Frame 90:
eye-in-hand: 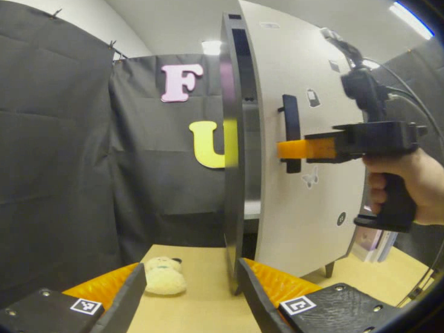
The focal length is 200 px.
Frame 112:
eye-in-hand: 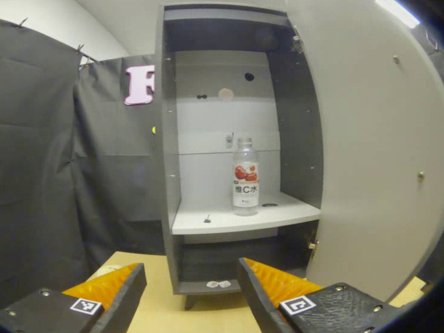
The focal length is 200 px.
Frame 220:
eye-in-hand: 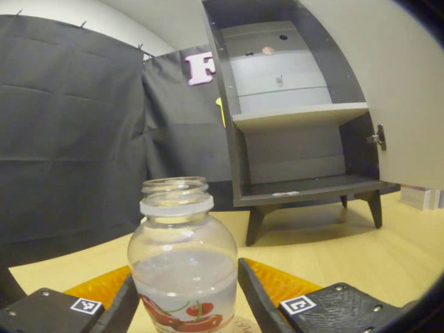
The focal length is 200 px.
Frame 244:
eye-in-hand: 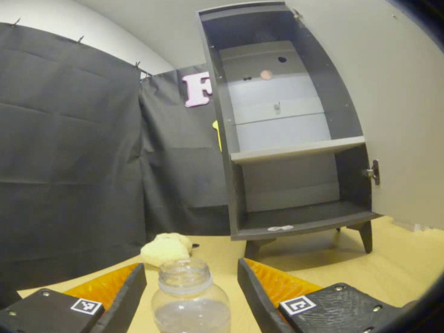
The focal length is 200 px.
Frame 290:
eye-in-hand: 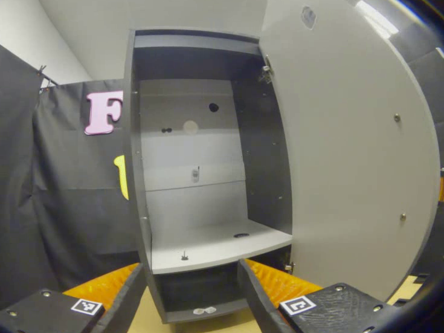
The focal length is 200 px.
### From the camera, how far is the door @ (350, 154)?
31.0 cm

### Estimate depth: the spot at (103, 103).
101.3 cm

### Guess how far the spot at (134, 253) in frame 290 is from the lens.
85.0 cm

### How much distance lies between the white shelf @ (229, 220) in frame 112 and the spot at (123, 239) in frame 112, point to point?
81.6 cm

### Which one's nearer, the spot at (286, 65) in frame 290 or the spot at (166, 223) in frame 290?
the spot at (286, 65) in frame 290

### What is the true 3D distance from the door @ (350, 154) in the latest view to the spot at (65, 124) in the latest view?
132.7 cm

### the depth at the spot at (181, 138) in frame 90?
111.3 cm

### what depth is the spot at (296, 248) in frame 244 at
58.6 cm

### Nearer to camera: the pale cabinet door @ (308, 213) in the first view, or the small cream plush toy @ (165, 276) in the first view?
the pale cabinet door

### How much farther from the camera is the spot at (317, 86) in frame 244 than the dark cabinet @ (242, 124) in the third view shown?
20.6 cm

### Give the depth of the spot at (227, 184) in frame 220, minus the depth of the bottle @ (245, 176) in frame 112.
61.0 cm

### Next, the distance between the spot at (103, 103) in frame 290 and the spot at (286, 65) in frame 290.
110.8 cm

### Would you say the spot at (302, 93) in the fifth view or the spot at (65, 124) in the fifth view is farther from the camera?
the spot at (65, 124) in the fifth view

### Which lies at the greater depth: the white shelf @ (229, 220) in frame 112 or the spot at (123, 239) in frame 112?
the spot at (123, 239) in frame 112

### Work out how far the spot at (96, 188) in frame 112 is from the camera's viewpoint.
90.8 cm

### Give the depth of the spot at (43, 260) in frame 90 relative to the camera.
44.3 cm

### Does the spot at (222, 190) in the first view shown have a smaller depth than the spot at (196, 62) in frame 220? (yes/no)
yes

